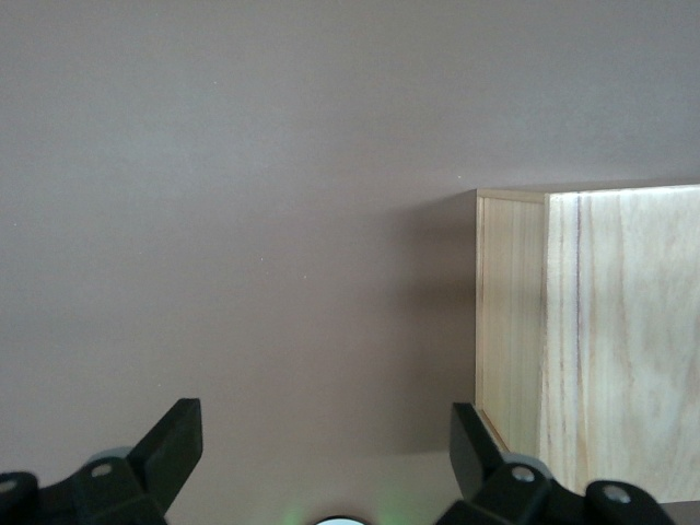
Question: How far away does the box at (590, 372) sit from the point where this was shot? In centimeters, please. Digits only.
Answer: 43

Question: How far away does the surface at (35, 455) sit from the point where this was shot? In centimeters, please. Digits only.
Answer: 65

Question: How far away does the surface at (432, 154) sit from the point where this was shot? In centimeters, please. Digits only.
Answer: 58

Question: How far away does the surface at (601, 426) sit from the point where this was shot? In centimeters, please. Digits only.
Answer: 44

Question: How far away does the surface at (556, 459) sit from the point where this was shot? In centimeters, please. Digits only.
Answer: 44

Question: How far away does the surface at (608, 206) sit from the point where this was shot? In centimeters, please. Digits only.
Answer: 39

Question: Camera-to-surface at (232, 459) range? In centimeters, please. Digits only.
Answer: 66

